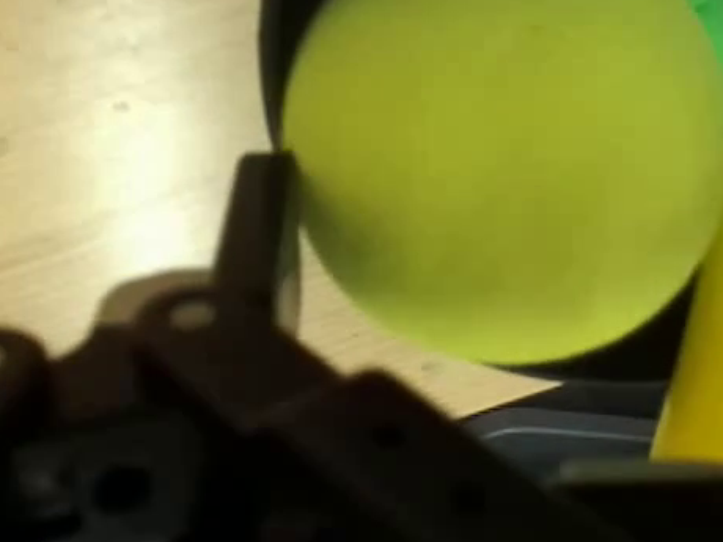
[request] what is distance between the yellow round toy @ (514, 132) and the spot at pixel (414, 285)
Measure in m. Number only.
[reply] 0.025
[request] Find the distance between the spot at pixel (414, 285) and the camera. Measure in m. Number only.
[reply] 0.154
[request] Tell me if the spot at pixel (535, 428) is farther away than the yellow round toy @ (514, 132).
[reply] Yes
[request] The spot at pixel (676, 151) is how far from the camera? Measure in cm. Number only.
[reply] 14.9
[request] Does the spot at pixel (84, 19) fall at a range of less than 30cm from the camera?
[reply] Yes
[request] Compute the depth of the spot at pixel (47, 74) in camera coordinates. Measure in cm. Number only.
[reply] 22.8
